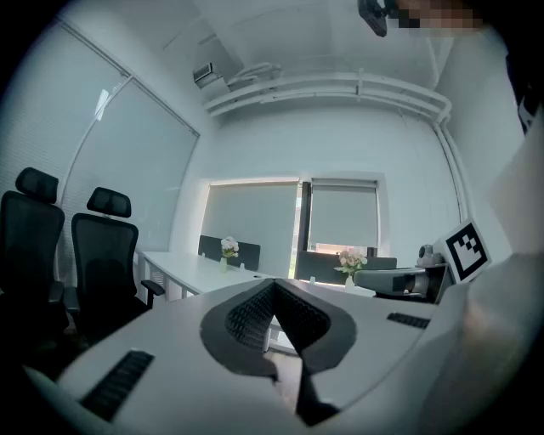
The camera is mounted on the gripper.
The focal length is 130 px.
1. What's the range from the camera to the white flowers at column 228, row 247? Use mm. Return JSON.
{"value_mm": 890}
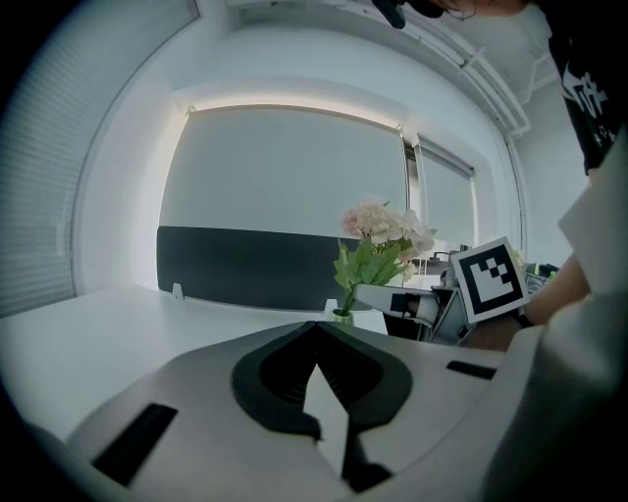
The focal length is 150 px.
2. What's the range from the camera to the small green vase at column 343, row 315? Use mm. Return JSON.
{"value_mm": 207}
